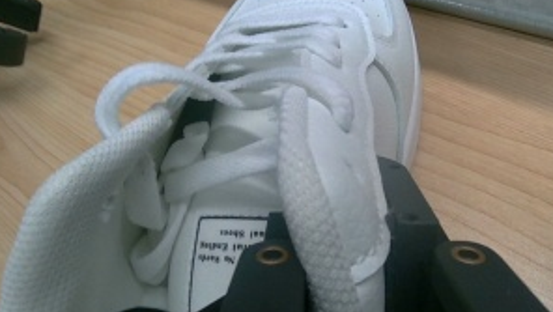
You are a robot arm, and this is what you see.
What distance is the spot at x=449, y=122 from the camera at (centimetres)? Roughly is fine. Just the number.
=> 19
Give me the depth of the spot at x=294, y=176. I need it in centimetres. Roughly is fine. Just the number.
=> 8
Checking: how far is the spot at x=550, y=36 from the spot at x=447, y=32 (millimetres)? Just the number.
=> 50
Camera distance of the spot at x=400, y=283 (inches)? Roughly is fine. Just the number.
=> 3
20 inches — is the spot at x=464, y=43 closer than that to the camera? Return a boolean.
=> true
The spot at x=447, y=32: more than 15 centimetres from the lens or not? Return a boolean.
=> true
